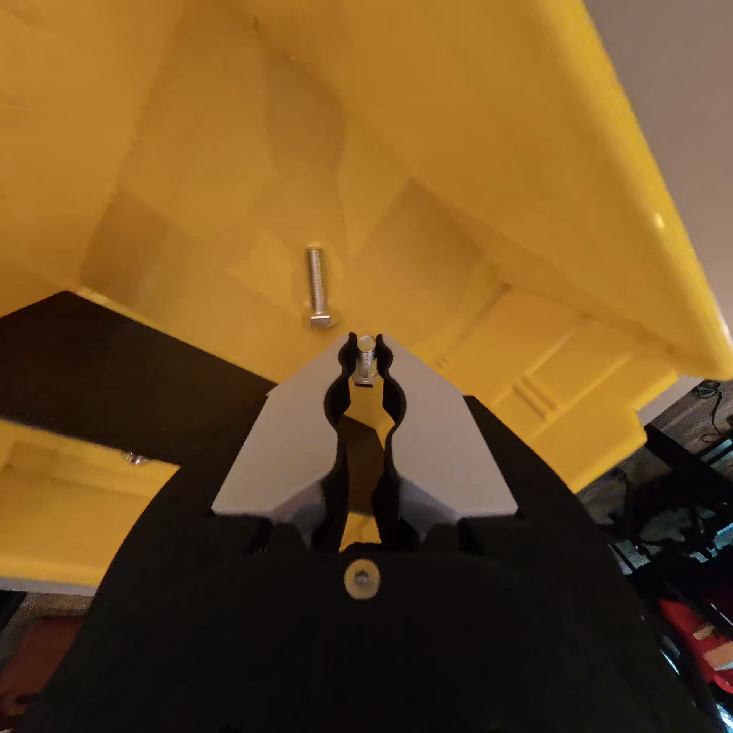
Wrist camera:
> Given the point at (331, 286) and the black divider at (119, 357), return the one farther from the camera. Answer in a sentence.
Between the point at (331, 286) and the black divider at (119, 357), the more distant from the lens is the point at (331, 286).
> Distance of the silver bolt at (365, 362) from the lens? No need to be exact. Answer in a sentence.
The silver bolt at (365, 362) appears at a camera distance of 138mm.
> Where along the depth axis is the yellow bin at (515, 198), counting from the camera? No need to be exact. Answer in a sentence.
The depth of the yellow bin at (515, 198) is 100mm.
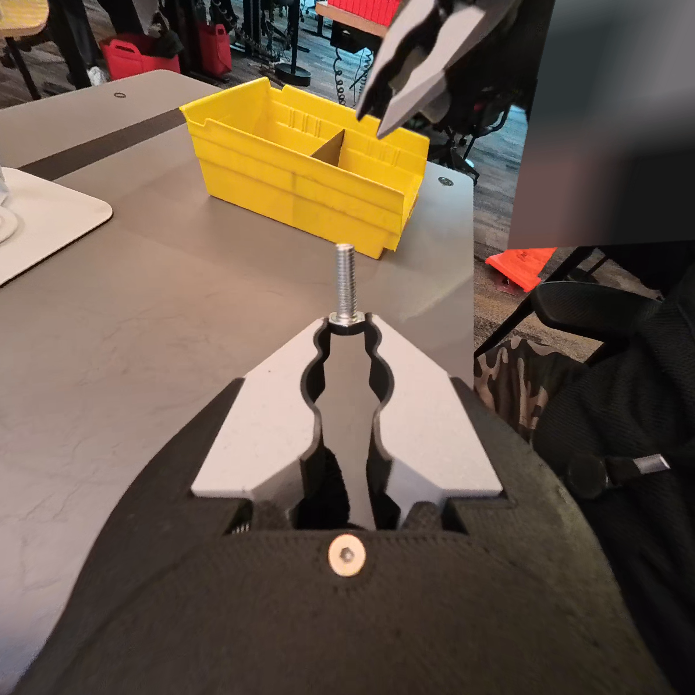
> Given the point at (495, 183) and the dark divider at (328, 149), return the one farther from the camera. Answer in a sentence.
Between the point at (495, 183) and the dark divider at (328, 149), the more distant from the lens is the point at (495, 183).
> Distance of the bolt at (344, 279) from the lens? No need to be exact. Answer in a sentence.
The bolt at (344, 279) appears at a camera distance of 124mm.
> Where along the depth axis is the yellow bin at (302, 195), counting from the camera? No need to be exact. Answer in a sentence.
The depth of the yellow bin at (302, 195) is 382mm.
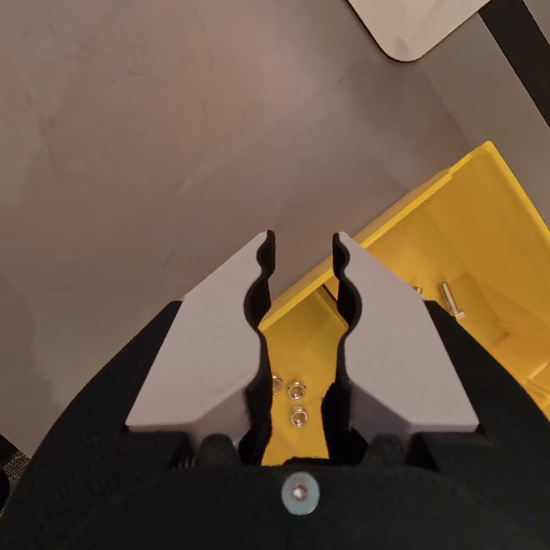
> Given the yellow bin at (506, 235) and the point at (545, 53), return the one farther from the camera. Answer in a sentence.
Between the yellow bin at (506, 235) and the point at (545, 53), the more distant from the lens is the point at (545, 53).
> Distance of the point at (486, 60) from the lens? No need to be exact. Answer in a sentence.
The point at (486, 60) appears at a camera distance of 298mm.
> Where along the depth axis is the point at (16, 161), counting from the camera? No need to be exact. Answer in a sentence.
The depth of the point at (16, 161) is 282mm.
